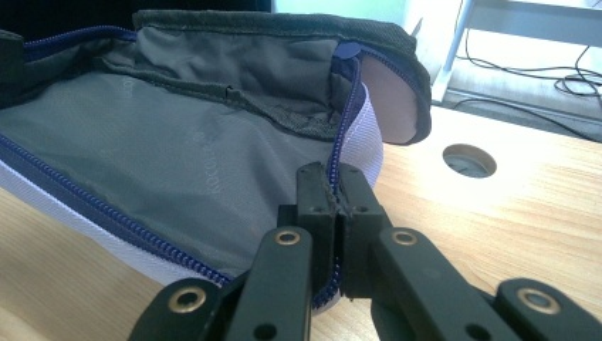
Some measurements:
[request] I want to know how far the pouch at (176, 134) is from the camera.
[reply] 16.2 cm
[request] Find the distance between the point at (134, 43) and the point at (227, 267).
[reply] 18.6 cm
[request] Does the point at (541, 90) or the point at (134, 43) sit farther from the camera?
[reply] the point at (541, 90)
